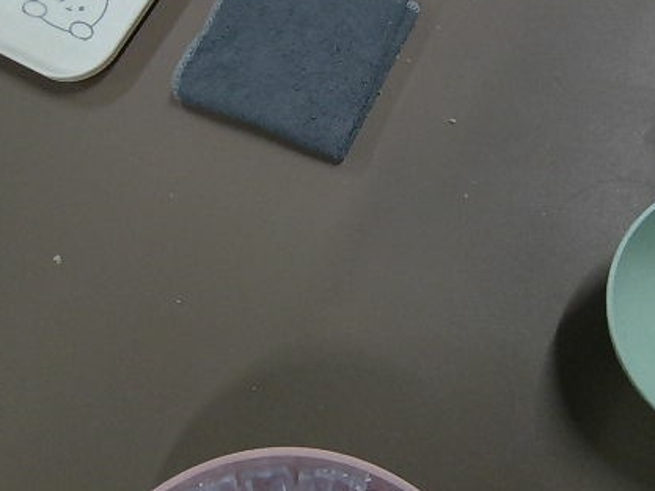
the spot at pixel (186, 13) depth value - 49.3cm.
the spot at pixel (472, 292) depth value - 40.9cm.
the spot at pixel (380, 234) depth value - 42.7cm.
